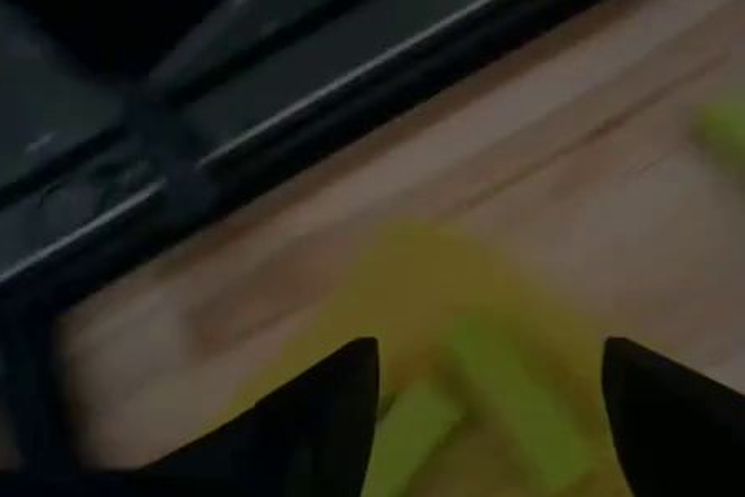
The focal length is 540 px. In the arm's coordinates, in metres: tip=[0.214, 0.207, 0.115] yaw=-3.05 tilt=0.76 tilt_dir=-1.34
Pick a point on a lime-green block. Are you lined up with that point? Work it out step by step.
Lime-green block: pixel (530, 411)
Going straight down, the gripper lands at: (509, 427)
Offset right in the picture ≈ 0.009 m
Offset up in the picture ≈ 0.006 m
Picture right, in the arm's axes = (cos(yaw), sin(yaw)) = (cos(-3.05), sin(-3.05)) = (-0.996, -0.091)
Picture up, in the arm's axes = (-sin(yaw), cos(yaw)) = (0.091, -0.996)
Move = offset right * picture right + offset up * picture up = 0.009 * (-0.996, -0.091) + 0.006 * (0.091, -0.996) = (-0.008, -0.007) m
Target = tip + move = (0.214, 0.207) + (-0.008, -0.007) = (0.206, 0.200) m
Length of the move = sqrt((-0.008)^2 + (-0.007)^2) = 0.011 m
Lined up (within 0.02 m)? 0.011 < 0.02, so yes
